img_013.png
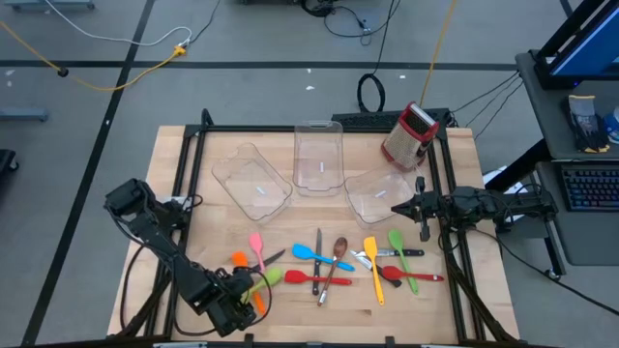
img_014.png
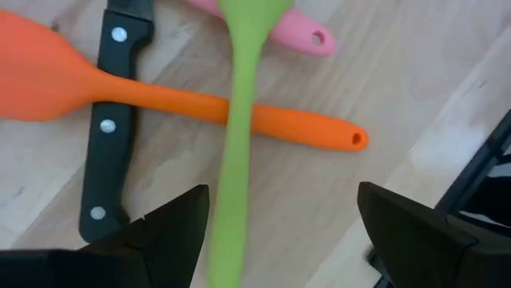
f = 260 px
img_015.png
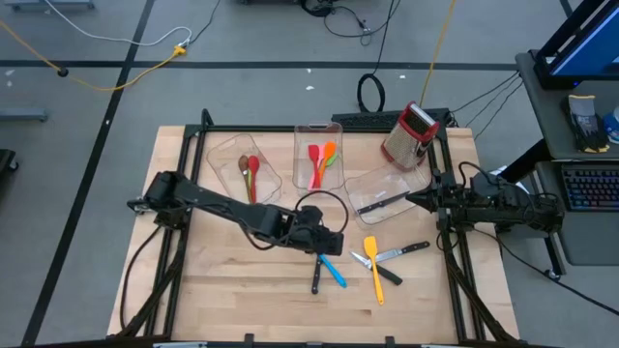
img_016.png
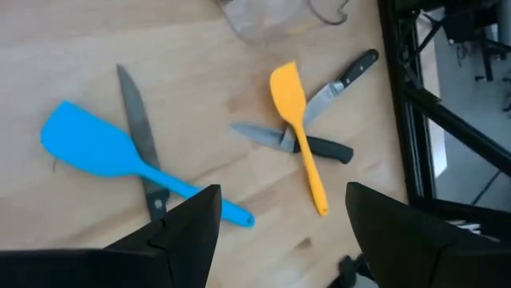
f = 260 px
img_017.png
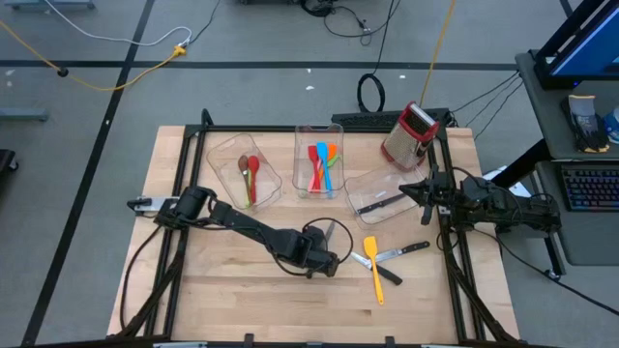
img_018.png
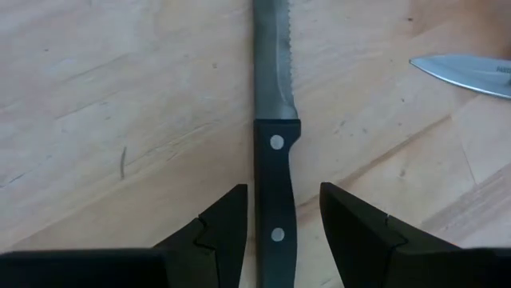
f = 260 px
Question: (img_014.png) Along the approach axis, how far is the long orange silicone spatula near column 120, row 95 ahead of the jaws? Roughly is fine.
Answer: 1 cm

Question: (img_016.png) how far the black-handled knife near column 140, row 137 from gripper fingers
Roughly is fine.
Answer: 16 cm

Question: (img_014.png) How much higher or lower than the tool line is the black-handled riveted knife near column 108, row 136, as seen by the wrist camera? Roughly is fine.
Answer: 2 cm up

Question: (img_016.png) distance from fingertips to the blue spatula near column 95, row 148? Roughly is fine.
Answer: 16 cm

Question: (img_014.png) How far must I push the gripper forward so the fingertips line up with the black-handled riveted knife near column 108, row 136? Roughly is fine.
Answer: 1 cm

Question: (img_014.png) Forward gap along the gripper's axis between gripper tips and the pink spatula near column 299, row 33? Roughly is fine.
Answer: 3 cm

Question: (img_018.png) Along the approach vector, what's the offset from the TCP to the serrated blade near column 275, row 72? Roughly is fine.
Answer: 2 cm

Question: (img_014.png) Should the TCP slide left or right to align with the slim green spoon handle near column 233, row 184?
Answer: left

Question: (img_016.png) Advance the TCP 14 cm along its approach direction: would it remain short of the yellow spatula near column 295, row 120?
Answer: yep

